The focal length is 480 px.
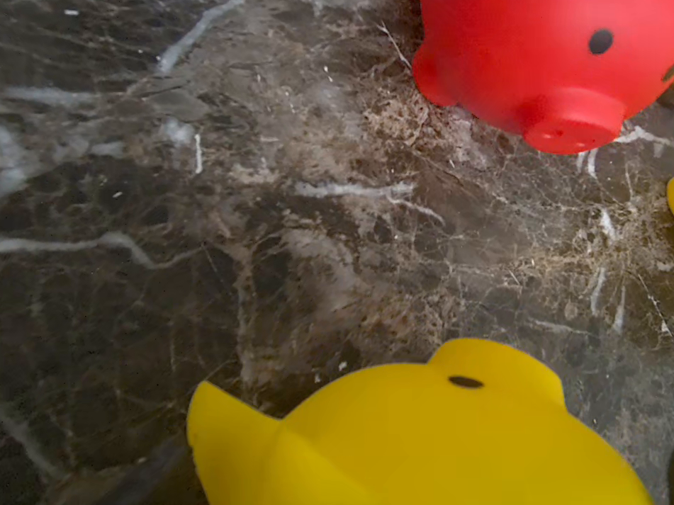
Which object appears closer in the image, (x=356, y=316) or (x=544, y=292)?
(x=356, y=316)

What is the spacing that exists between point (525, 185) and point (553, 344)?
0.07 m

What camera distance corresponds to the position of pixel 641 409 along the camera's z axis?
0.684 feet

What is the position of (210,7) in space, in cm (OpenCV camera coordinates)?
(-4.3, -8.2, 17.3)

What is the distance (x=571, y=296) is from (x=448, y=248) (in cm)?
6.8

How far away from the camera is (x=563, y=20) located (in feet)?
0.41

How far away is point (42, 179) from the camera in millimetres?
148

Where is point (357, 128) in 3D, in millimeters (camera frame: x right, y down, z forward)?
(9, -46, 184)

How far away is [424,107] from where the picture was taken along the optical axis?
19.7cm

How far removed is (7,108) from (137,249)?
0.05m

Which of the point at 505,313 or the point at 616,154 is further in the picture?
the point at 616,154

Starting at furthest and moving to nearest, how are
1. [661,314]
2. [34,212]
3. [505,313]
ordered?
[661,314] > [505,313] > [34,212]

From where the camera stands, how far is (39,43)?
0.15m

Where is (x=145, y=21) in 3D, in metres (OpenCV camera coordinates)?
(-0.061, -0.072, 0.164)

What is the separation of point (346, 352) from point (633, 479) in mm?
96

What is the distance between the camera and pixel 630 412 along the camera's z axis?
0.21 m

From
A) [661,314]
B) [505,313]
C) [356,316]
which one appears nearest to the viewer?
[356,316]

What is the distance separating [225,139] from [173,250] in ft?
0.12

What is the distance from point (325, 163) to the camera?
177 mm

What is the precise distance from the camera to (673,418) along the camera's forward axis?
215 millimetres

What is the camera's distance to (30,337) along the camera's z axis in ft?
0.46

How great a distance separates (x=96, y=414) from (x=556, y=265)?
0.18 m
